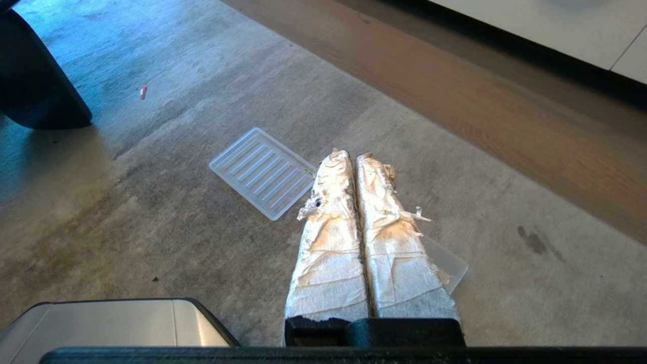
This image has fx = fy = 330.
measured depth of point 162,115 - 103.1 cm
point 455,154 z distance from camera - 87.3 cm
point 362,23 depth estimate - 124.3 cm
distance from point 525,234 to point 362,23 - 94.7 cm
